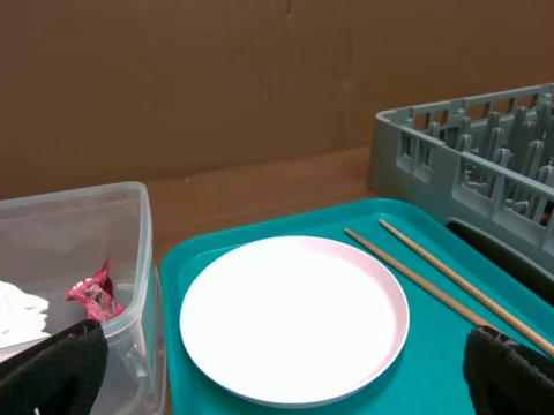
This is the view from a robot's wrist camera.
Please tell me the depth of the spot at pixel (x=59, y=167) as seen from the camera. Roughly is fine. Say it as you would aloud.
fifty-five centimetres
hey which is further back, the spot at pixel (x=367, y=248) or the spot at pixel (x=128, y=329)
the spot at pixel (x=367, y=248)
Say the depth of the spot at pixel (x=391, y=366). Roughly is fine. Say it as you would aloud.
twenty-seven centimetres
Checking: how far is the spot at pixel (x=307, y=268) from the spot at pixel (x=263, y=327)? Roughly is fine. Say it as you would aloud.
eight centimetres
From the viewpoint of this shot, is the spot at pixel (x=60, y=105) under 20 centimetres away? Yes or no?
no
